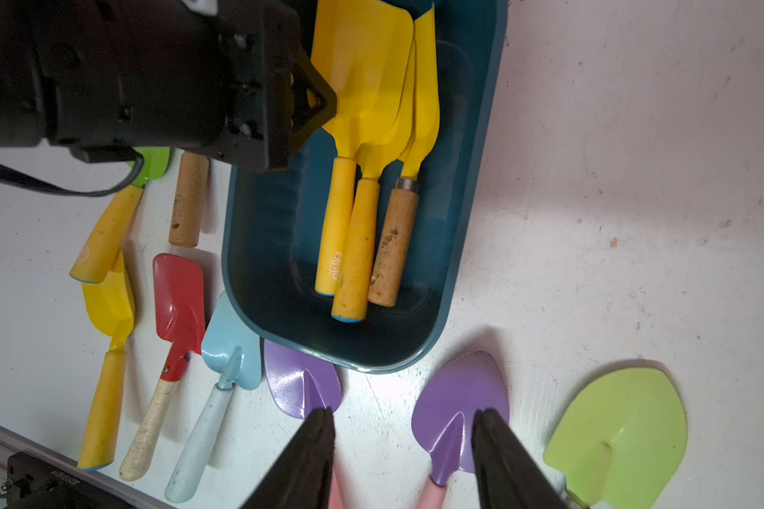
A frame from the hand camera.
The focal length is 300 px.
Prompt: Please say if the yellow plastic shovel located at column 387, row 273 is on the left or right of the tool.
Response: Left.

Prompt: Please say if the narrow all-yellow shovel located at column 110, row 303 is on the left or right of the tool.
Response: Left.

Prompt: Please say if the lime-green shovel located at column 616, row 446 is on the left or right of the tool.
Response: Right.

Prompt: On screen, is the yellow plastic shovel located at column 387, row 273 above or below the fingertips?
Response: Above.

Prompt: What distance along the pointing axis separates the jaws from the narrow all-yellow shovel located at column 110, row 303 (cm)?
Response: 20.0 cm.

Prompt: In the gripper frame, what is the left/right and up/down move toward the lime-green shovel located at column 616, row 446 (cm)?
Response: Right 14.7 cm / down 12.0 cm.

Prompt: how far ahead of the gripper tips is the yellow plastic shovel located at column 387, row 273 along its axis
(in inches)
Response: 5.2 in.

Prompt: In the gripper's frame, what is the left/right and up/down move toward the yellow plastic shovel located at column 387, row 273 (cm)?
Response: Left 2.0 cm / down 2.2 cm.

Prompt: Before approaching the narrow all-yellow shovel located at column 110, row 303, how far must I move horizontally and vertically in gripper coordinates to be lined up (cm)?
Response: Left 32.5 cm / down 9.6 cm.

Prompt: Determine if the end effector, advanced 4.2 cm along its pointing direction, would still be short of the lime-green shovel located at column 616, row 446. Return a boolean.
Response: True

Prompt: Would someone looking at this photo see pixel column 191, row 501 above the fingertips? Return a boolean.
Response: False.

